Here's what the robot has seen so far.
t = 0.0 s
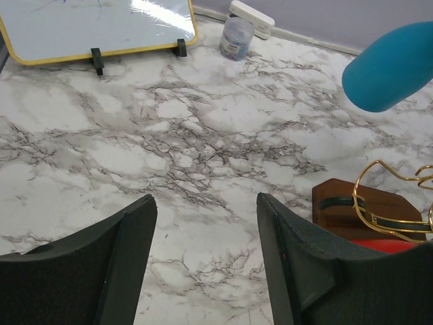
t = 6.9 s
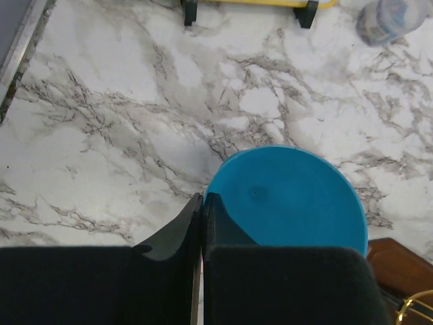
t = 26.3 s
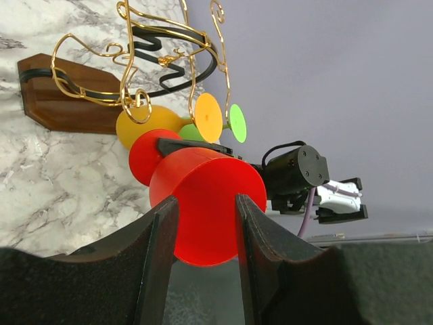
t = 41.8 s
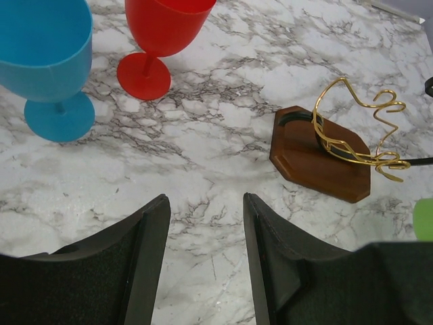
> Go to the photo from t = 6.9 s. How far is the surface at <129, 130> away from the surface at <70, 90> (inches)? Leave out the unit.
3.1
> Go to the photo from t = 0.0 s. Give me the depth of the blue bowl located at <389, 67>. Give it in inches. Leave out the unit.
11.3
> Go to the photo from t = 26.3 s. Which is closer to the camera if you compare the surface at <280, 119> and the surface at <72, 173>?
surface at <72, 173>
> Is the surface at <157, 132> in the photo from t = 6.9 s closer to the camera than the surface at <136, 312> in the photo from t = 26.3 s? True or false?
False
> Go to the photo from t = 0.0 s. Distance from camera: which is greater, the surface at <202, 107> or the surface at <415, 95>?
surface at <415, 95>
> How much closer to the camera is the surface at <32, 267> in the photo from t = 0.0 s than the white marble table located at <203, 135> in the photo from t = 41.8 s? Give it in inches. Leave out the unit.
13.3
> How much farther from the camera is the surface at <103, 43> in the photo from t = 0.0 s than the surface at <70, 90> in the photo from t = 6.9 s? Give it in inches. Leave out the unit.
4.7
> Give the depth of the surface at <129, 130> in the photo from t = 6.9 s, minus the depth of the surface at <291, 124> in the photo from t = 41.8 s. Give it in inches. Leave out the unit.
-4.6
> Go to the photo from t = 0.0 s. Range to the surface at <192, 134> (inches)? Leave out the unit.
17.3
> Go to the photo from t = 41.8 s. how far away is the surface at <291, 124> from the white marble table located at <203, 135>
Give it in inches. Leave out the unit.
6.1
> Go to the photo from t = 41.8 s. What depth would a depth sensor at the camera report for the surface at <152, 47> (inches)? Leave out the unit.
10.7
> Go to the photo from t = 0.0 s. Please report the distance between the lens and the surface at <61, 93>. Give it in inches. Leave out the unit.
16.2
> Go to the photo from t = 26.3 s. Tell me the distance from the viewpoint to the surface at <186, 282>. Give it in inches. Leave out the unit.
26.2
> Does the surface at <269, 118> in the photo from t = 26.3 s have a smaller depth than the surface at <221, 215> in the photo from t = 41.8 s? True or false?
False
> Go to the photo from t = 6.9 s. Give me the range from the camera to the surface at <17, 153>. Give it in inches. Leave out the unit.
11.8
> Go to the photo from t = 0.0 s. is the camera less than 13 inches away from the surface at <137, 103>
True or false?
False
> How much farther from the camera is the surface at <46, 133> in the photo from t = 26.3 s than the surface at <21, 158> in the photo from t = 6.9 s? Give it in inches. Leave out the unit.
6.0
